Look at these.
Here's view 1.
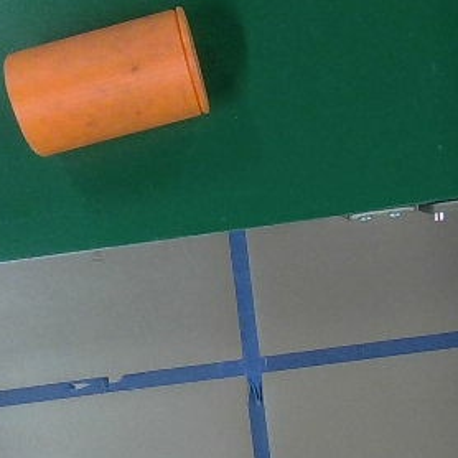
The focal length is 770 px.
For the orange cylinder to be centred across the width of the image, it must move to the right.
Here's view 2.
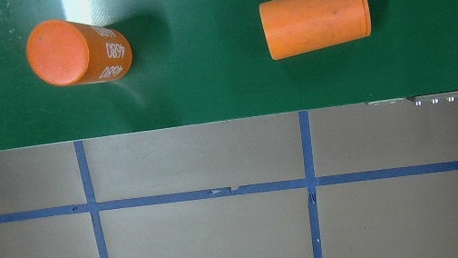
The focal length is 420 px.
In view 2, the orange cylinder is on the left.
